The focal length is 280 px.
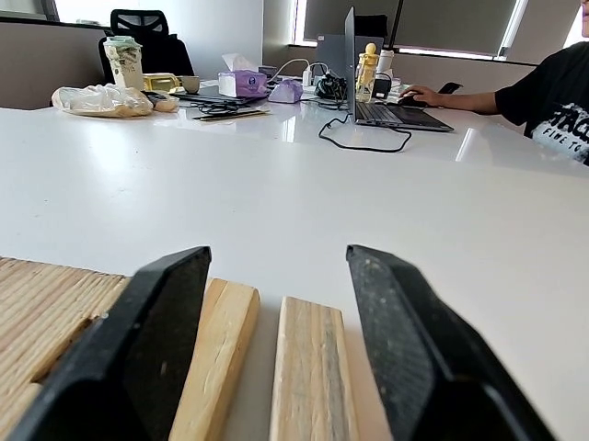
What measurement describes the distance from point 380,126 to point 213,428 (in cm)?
69.3

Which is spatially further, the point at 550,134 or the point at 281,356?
the point at 550,134

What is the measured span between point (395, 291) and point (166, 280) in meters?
0.06

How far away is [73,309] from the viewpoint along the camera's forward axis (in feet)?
0.42

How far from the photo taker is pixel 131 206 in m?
0.26

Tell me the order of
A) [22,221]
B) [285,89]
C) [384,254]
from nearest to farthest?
[384,254]
[22,221]
[285,89]

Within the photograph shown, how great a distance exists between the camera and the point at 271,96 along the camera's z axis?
87.0 cm

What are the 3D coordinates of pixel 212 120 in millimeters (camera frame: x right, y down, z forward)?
(-157, -242, 585)

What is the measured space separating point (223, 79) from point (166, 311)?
899 mm

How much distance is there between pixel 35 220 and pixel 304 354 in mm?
253

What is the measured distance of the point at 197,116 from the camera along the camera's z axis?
2.029ft

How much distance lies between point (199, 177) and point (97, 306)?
0.714 ft

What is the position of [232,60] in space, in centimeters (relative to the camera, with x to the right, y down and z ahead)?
(-15.7, -50.7, 80.5)

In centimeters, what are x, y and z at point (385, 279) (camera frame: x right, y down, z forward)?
(2.5, 1.1, 7.2)

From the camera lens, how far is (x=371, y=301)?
81 mm

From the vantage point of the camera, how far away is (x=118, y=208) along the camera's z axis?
256 mm

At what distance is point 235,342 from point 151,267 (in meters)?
0.06

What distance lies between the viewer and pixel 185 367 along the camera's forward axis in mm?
79

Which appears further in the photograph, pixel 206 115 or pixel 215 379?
pixel 206 115

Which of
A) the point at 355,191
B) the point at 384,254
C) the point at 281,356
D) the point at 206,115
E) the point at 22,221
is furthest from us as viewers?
the point at 206,115

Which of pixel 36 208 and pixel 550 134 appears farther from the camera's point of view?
pixel 550 134

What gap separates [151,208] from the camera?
0.855ft

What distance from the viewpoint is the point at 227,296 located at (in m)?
0.14
